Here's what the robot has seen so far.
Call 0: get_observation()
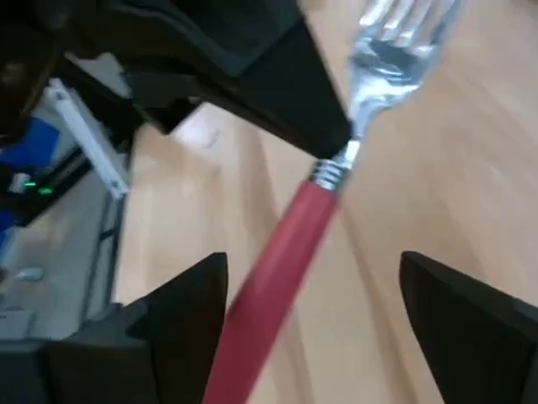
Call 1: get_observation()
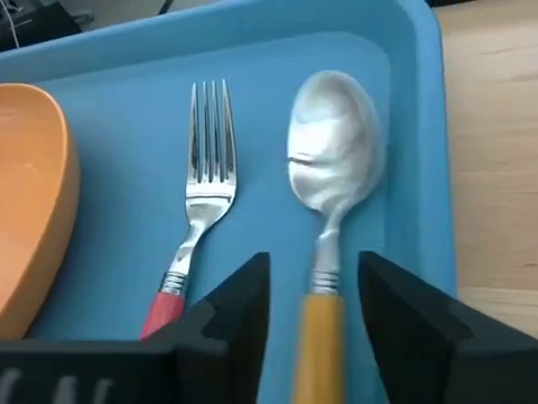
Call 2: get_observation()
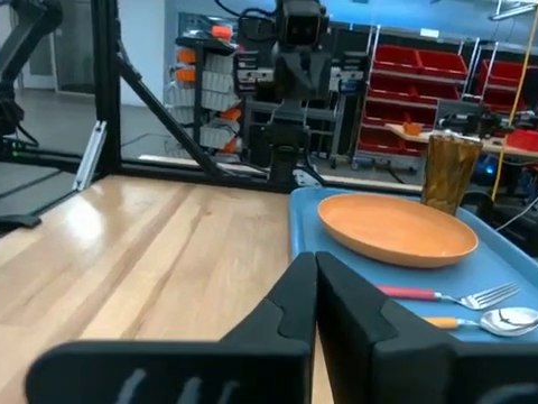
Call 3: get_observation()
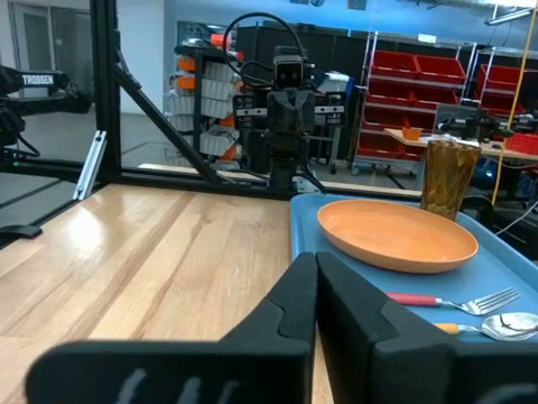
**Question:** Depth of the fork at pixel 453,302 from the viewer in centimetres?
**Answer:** Around 44.0 centimetres.

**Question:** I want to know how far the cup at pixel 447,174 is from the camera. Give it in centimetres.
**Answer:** Around 62.8 centimetres.

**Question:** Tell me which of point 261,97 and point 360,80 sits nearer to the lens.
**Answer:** Point 261,97.

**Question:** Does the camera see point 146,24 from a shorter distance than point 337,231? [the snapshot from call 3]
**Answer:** Nope.

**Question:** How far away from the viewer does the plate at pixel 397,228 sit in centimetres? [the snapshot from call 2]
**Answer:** Around 61.3 centimetres.

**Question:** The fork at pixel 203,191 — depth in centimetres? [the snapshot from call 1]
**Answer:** Around 17.6 centimetres.

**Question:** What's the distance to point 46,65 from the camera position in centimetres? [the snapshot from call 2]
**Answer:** Around 460.2 centimetres.

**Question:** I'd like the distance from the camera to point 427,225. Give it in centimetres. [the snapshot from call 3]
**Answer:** Around 62.3 centimetres.

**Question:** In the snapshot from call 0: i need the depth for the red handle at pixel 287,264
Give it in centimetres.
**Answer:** Around 10.6 centimetres.

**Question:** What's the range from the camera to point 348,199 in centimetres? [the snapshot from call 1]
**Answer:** Around 14.2 centimetres.

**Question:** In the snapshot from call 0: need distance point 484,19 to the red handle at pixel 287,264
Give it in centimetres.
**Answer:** Around 20.1 centimetres.

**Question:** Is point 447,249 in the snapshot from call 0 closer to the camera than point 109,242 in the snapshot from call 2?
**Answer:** Yep.

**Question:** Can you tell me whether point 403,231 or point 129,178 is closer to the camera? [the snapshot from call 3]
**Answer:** Point 403,231.

